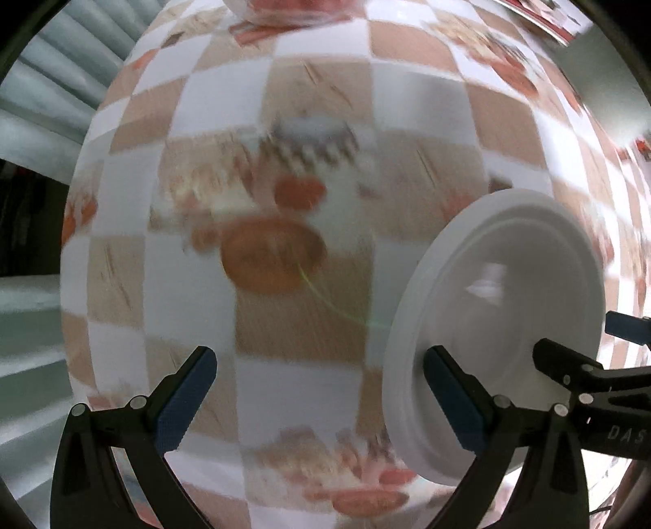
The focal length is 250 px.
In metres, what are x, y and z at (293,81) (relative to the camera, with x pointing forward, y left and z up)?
(0.113, 0.015, 0.114)

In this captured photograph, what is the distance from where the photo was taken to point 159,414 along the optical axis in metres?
0.054

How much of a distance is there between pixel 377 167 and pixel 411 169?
0.058ft

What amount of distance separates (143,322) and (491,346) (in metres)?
0.200

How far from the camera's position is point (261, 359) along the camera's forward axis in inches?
4.54

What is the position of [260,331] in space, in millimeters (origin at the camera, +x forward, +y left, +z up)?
(115, 28, -26)

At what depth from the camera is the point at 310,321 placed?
0.114 m

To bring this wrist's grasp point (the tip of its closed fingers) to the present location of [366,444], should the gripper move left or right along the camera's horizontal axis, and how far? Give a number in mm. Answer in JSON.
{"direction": "right", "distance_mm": 26}

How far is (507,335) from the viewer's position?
0.109 metres

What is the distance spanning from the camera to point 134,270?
0.389 ft

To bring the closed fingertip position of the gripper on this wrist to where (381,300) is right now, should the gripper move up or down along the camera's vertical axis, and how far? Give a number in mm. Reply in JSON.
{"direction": "up", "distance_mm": 24}

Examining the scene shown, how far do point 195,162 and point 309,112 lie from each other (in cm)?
6.8

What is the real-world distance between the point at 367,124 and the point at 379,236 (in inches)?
2.40

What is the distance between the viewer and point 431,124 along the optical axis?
11.0cm

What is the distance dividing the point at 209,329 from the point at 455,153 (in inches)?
6.34

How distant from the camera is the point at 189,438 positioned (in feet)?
0.389

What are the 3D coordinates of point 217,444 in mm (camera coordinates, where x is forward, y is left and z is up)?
(118, 63, -103)

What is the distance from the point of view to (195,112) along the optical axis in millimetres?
116

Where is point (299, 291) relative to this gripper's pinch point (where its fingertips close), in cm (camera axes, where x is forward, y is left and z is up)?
(-1.6, 0.9, 2.8)

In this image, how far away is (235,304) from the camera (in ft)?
0.380

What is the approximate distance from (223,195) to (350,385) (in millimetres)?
114

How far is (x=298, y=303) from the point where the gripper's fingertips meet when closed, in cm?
2.9
